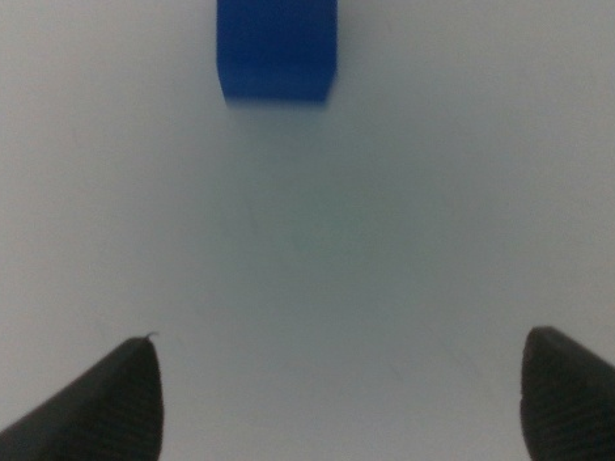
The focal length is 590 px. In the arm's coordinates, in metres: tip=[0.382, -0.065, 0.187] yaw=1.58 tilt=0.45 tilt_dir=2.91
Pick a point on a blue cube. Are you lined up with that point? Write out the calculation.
Blue cube: at (275, 22)
Where the gripper would land: (295, 306)
Error right in the image: about -0.006 m
Error up in the image: about 0.125 m
Image right, in the arm's axes = (cos(yaw), sin(yaw)) = (cos(1.58), sin(1.58)) = (-0.009, 1.000)
Image up, in the arm's axes = (-sin(yaw), cos(yaw)) = (-1.000, -0.009)
Move = error right * image right + error up * image up = -0.006 * (-0.009, 1.000) + 0.125 * (-1.000, -0.009) = (-0.125, -0.007) m
New position = tip + move = (0.382, -0.065) + (-0.125, -0.007) = (0.257, -0.072) m
Distance to move = sqrt((-0.125)^2 + (-0.007)^2) = 0.125 m
Lined up (within 0.02 m)? 0.125 >= 0.02, so no
